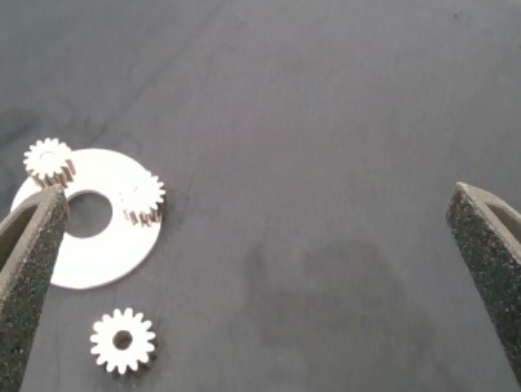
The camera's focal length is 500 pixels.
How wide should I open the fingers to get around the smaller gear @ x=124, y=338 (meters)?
0.049 m
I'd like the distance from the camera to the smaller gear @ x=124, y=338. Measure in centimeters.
42.1 cm
